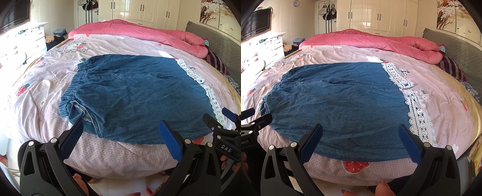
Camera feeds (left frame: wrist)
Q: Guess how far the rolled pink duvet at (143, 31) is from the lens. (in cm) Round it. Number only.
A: 63
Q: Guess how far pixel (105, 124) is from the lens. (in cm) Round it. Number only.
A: 15
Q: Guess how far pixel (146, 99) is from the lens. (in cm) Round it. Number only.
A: 21
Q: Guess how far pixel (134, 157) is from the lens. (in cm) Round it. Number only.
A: 15
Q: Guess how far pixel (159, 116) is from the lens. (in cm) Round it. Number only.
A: 18
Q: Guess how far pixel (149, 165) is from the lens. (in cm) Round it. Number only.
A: 14
